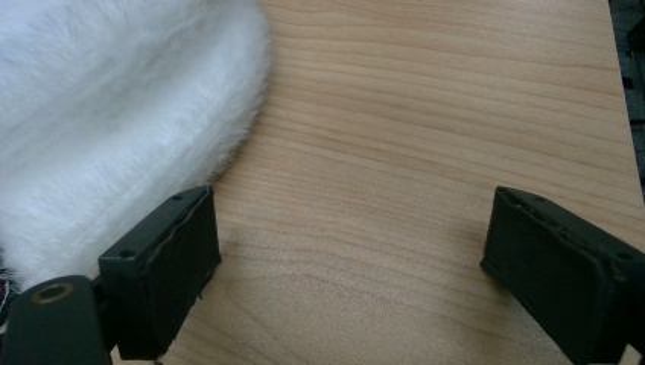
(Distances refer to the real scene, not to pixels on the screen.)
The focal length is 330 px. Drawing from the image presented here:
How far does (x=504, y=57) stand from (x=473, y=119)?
39 millimetres

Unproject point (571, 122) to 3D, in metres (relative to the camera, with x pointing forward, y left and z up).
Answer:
(0.123, -0.093, 0.022)

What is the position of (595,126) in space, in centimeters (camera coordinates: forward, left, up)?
(12.2, -10.2, 2.0)

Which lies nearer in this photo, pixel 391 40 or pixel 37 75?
pixel 37 75

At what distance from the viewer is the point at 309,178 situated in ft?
0.37

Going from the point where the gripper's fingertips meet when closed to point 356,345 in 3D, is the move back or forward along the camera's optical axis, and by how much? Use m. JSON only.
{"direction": "back", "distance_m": 0.024}

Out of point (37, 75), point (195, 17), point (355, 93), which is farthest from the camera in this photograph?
point (355, 93)

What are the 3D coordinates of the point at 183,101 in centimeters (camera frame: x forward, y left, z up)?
(10.3, 4.3, 2.5)

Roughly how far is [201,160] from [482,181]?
0.09 metres

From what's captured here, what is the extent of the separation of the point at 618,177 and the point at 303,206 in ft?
0.35

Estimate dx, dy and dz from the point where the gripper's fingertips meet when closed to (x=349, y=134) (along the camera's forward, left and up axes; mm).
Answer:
(8, -1, 24)

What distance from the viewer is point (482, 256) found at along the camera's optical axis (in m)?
0.10

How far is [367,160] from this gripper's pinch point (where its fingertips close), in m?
0.02

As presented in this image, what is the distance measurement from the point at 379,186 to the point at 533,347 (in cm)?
6.1

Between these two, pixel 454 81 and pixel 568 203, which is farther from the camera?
pixel 454 81

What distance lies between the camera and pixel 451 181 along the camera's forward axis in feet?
0.36

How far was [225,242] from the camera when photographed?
0.10 m

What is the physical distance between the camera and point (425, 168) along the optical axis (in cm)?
11.4

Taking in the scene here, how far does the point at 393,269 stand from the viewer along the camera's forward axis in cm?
9.7

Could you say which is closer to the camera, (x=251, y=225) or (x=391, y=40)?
(x=251, y=225)

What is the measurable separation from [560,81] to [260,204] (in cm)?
12.8

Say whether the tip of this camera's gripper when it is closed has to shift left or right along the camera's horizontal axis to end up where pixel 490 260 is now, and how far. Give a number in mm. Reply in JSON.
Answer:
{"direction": "right", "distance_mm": 39}

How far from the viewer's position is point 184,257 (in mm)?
70

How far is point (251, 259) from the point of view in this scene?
0.327ft

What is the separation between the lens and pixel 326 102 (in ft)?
0.42

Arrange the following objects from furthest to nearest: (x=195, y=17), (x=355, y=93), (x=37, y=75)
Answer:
(x=355, y=93), (x=195, y=17), (x=37, y=75)

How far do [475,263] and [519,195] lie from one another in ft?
0.10
